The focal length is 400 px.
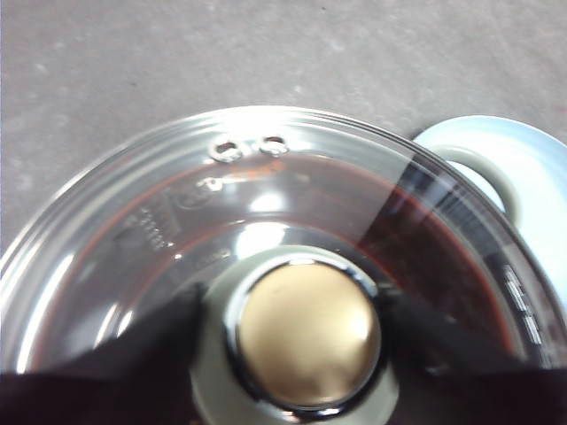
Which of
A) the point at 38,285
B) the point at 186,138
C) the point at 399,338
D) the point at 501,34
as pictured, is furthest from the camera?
the point at 501,34

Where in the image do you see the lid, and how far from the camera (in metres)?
(258,186), 0.224 metres

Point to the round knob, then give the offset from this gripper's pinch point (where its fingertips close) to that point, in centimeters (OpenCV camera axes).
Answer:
(306, 332), offset (0.4, 0.6, -2.3)

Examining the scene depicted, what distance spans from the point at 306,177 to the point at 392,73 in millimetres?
260

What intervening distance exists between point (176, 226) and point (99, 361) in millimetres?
145

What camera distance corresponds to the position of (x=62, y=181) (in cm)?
33.8

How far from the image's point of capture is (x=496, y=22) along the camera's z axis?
47.6cm

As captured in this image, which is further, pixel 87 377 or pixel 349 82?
pixel 349 82

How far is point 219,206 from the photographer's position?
0.23m

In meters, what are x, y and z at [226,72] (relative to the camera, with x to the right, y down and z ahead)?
(-0.064, -0.142, 0.406)

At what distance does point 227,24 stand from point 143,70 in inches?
4.19

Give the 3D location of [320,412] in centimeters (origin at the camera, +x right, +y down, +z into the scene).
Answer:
(0.8, 5.2, 10.5)

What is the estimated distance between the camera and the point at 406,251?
0.22m

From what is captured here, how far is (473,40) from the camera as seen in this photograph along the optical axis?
1.503 feet

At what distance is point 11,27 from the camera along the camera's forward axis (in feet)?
1.34

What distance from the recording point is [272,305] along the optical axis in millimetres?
113

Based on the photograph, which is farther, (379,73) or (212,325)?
(379,73)

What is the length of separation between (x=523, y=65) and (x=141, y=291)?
1.500 ft

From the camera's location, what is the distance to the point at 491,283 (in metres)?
0.19
